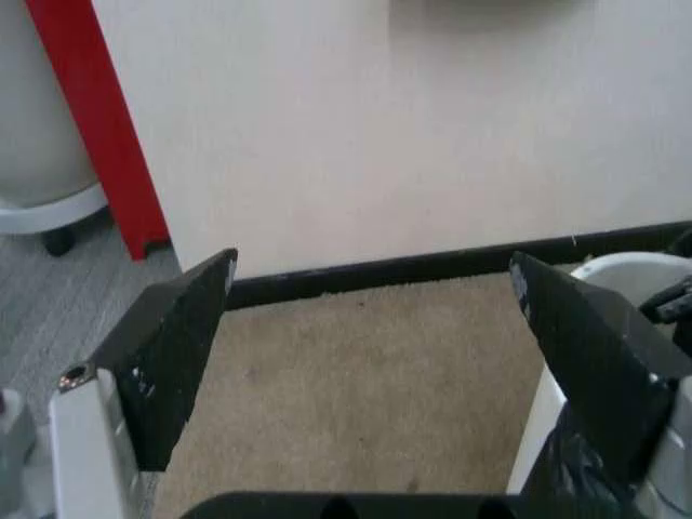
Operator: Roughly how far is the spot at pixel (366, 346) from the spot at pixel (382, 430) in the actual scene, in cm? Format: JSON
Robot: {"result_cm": 12.7}
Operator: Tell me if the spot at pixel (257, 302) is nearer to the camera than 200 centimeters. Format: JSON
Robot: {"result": true}
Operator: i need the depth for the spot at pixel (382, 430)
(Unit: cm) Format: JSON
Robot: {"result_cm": 55.0}
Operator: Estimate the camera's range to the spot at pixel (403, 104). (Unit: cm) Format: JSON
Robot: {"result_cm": 54.6}
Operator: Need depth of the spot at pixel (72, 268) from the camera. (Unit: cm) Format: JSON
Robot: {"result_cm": 80.6}
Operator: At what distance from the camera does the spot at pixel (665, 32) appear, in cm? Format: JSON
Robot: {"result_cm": 52.5}
